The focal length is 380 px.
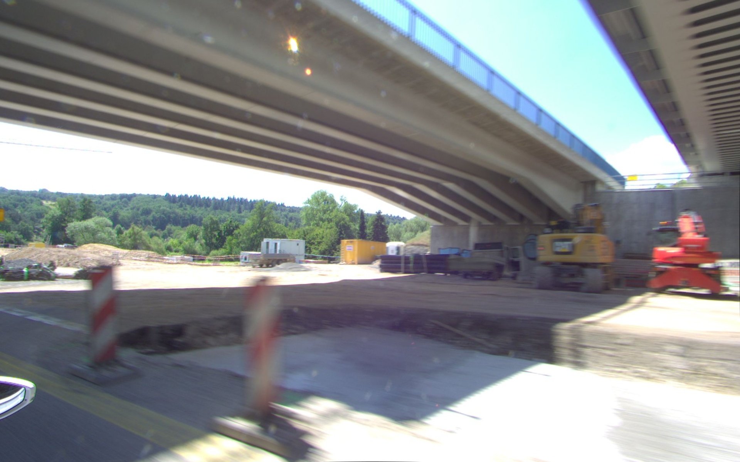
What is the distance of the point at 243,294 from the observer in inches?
528

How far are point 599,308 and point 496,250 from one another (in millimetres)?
10710

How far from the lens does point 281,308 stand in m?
9.61

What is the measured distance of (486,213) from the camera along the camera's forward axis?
29.0 metres

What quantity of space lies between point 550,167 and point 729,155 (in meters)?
9.39

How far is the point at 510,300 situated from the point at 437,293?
9.98ft

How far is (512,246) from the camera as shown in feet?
92.3

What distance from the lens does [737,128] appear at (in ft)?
54.0

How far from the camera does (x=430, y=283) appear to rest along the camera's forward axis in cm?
2000

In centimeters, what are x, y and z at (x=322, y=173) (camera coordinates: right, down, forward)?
(-256, -330, 2016)

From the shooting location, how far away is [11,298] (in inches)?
387

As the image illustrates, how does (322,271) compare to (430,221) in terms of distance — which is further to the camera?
(430,221)

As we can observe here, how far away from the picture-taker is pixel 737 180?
2429 cm

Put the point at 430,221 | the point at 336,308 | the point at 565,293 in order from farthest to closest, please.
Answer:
the point at 430,221
the point at 565,293
the point at 336,308

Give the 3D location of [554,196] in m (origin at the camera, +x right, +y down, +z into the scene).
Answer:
(11.17, -2.42, 23.04)

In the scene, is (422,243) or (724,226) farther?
(422,243)

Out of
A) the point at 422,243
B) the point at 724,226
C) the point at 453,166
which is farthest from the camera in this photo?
the point at 422,243

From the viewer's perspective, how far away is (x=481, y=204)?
24580 millimetres

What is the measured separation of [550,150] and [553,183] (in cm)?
472

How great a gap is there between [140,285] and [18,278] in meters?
4.98

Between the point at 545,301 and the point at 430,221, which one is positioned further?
the point at 430,221

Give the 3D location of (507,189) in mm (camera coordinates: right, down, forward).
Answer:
(8400, -2875, 23213)

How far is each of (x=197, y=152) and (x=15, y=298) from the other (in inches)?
365
